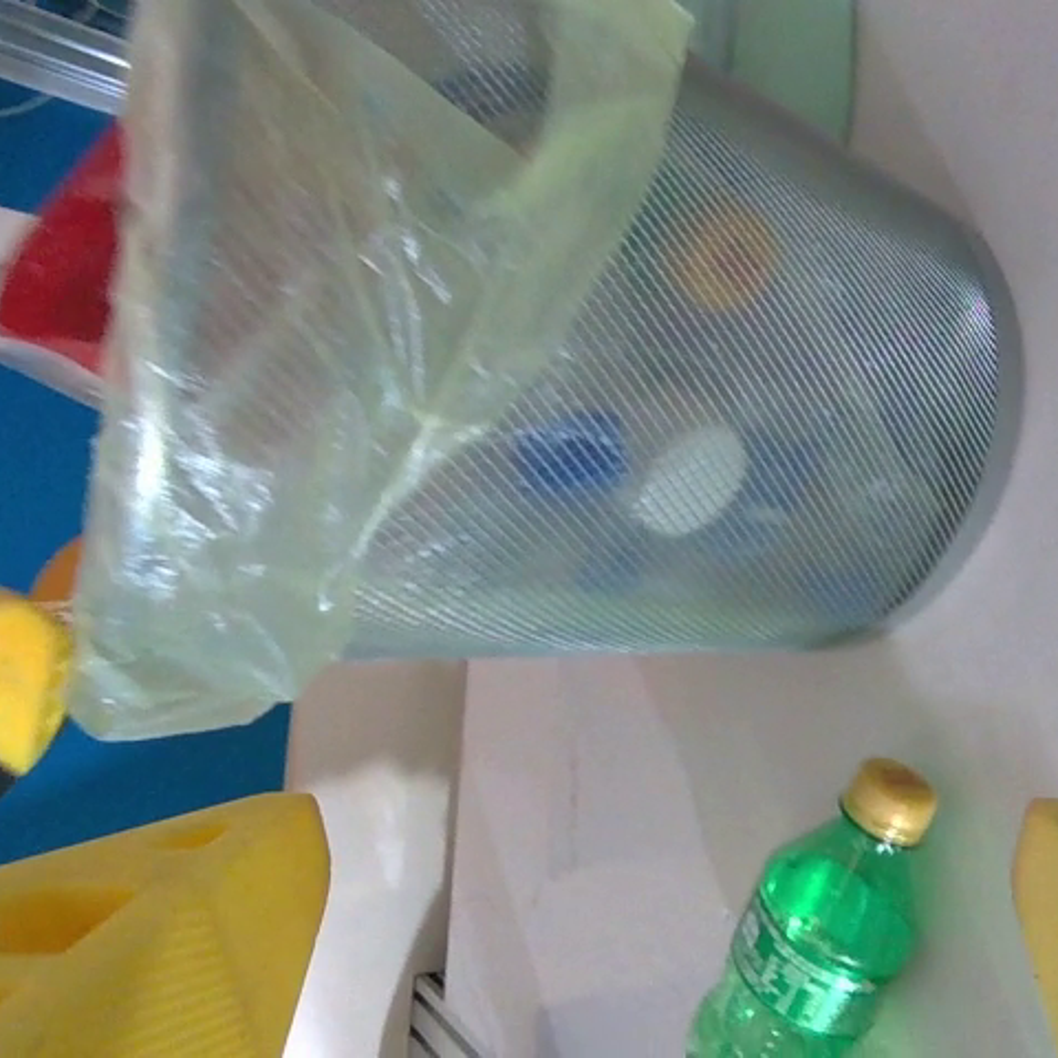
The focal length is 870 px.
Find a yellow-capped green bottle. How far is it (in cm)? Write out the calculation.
Pixel: (827, 935)
Opposite edges: (757, 893), (902, 962)
Size in pixels = √((902 − 757)² + (962 − 893)²) = 161 px
True size ≈ 5.6 cm
Depth = focal length × true size / size in pixels = 870 × 5.6 / 161 = 30.3 cm
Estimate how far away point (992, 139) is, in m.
0.350
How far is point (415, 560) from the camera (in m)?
0.215
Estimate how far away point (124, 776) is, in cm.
64.7
